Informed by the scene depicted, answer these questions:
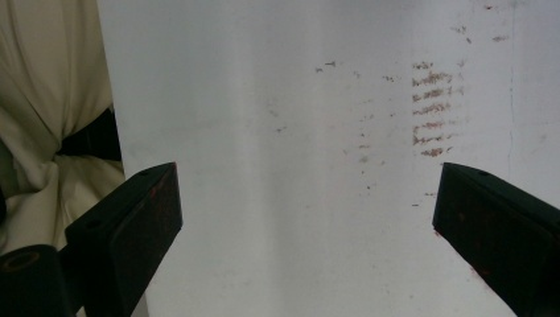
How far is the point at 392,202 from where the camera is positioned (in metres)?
0.238

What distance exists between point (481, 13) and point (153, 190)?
10.19 inches

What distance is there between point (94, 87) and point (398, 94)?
0.343 metres

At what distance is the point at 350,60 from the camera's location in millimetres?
220

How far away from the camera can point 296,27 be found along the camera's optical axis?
21.6cm

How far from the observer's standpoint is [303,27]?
21.6cm

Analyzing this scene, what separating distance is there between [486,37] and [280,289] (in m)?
0.262

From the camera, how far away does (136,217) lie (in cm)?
6.9

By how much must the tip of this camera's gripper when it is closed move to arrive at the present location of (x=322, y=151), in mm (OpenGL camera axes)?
(26, 12, -118)

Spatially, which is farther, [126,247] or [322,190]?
[322,190]

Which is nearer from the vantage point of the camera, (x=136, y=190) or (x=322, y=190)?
(x=136, y=190)

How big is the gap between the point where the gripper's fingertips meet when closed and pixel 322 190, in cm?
12.8

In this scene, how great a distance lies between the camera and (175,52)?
0.219m

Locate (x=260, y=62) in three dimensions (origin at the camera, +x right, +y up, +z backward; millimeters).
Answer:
(-14, 73, -220)

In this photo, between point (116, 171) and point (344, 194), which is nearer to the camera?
point (344, 194)

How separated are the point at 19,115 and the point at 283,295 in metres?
0.360

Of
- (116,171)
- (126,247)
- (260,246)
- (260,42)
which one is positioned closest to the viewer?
(126,247)

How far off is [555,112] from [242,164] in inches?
9.91

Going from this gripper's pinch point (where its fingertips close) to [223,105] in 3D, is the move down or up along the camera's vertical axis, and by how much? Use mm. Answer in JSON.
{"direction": "up", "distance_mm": 48}

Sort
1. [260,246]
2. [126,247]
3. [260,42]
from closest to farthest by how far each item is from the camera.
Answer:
[126,247], [260,42], [260,246]

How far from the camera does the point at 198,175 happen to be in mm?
234

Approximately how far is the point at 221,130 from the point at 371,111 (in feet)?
0.393

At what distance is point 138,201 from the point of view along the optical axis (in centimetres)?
7.1

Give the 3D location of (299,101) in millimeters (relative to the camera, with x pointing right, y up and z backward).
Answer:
(15, 45, -224)

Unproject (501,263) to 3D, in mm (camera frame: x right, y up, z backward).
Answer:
(56, -26, -71)

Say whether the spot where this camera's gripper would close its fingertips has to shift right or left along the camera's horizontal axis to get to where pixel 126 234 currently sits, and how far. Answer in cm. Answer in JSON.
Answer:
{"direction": "left", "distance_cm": 4.3}

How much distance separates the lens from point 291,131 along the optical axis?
8.98 inches
